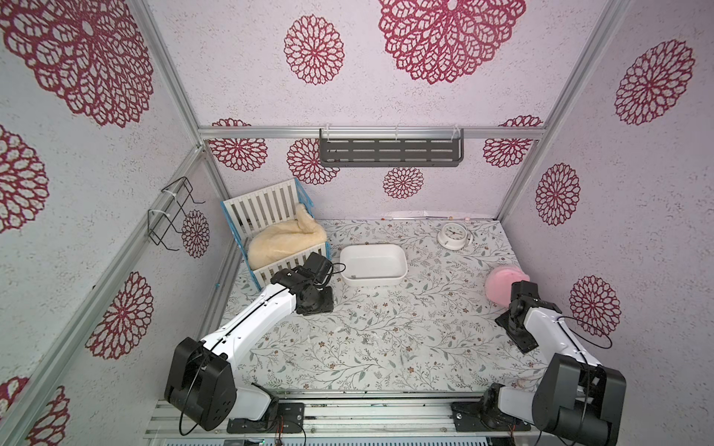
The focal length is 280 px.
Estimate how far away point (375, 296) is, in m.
0.998
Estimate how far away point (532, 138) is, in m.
0.975
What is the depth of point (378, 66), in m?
0.816
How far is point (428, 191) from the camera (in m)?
1.186
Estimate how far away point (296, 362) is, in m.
0.853
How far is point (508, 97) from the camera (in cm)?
88.3
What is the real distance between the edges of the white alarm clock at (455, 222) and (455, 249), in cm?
12.4
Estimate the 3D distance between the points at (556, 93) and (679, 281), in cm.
62.0
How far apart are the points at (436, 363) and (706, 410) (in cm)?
53.7
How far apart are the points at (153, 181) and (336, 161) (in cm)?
59.2
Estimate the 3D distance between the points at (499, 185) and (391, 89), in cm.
61.6
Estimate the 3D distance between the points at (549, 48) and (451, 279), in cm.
75.7
